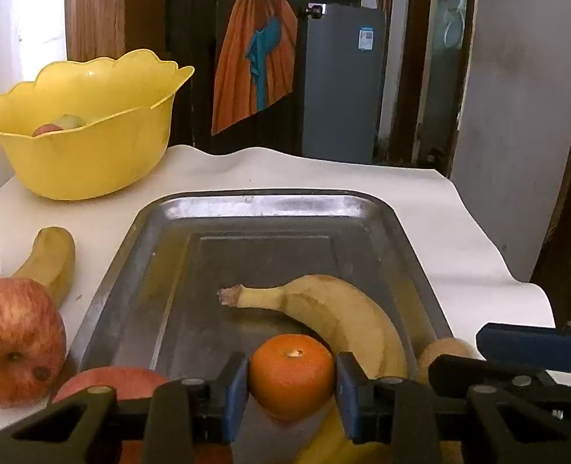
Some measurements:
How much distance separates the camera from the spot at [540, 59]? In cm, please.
approximately 95.5 centimeters
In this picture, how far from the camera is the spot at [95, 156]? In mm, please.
approximately 334 millimeters
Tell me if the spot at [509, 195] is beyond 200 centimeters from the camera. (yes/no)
no
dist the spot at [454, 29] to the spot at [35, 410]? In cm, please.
approximately 238.4 centimeters
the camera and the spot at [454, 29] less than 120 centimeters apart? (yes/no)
no
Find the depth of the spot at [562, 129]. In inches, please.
approximately 34.9 inches
